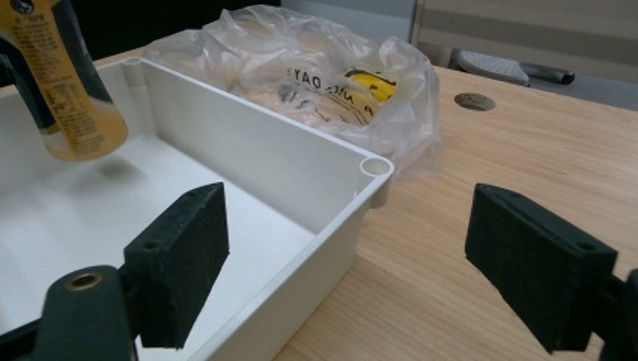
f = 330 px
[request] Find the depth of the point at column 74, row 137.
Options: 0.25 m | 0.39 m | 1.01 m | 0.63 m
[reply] 0.25 m
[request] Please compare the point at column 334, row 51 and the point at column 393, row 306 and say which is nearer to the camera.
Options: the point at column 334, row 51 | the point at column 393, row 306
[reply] the point at column 393, row 306
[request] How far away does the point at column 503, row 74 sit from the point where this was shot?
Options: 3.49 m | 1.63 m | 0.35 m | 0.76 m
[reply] 1.63 m
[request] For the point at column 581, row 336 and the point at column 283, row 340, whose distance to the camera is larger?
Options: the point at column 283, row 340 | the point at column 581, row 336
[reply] the point at column 283, row 340
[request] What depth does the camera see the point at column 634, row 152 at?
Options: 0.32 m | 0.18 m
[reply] 0.32 m
